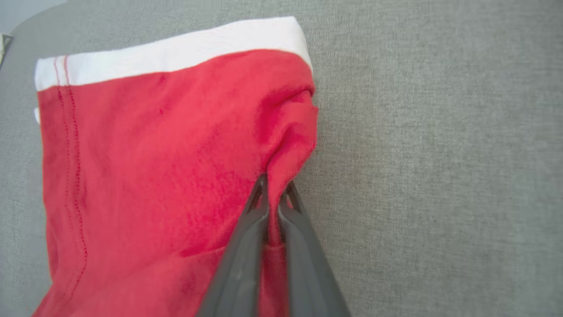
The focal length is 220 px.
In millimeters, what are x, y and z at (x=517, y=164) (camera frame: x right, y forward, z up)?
(119, 102, -3)

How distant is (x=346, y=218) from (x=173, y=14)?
0.753 ft

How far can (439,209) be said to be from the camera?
106 mm

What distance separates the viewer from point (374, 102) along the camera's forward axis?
0.126 m

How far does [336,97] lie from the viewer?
0.434 feet

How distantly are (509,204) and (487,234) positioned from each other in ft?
0.061

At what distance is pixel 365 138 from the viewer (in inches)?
4.80

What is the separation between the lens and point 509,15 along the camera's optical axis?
121mm

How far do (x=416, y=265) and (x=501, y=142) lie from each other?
0.077m

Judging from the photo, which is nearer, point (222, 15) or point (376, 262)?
point (376, 262)

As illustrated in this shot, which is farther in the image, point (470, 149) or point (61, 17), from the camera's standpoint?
point (61, 17)

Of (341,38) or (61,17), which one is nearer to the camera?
(341,38)

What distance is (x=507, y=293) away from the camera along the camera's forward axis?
0.305ft

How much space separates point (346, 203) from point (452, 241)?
53 mm

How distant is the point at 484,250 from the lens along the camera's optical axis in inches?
3.87

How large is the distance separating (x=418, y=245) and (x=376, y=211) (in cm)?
2.5

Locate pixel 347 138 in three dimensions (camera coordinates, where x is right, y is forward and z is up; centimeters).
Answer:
(3.9, 12.4, 1.1)

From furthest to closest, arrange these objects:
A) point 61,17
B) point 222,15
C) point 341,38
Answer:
point 61,17 > point 222,15 > point 341,38

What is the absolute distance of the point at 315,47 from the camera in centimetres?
14.5

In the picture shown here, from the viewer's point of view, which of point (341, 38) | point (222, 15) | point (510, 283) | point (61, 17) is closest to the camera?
point (510, 283)

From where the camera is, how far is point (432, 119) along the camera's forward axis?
0.381ft

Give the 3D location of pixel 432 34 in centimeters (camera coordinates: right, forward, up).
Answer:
(9.3, 12.9, 7.6)

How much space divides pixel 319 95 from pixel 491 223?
11.0 cm
